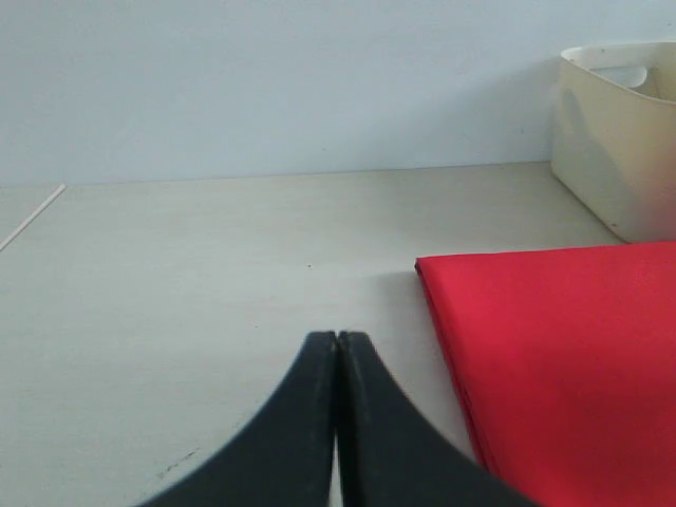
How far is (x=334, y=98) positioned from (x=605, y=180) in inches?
12.55

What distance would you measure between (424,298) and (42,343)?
12.59 inches

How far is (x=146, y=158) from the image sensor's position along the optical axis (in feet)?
2.248

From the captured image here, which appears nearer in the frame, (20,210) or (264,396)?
(264,396)

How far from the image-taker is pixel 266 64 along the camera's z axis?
0.623 meters

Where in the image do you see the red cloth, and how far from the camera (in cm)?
(560, 360), 34.9 cm

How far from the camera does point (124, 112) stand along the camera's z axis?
0.651m

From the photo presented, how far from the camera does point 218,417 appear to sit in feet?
1.154

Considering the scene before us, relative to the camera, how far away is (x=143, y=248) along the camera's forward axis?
55.5cm

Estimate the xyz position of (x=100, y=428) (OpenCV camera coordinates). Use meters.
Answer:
(-0.157, 0.132, 0.351)

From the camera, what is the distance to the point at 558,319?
0.384 m

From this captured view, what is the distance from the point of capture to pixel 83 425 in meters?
0.354

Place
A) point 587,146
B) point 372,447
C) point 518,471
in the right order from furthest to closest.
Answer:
point 587,146
point 518,471
point 372,447

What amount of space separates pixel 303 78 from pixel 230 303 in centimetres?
30.7

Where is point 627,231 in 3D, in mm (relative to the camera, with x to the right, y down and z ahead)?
(283, 2, 508)

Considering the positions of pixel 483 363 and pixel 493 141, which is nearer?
pixel 483 363

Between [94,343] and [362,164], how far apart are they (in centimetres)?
39.8

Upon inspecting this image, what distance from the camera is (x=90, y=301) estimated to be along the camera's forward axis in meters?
0.477

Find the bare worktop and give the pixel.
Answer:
(212, 265)
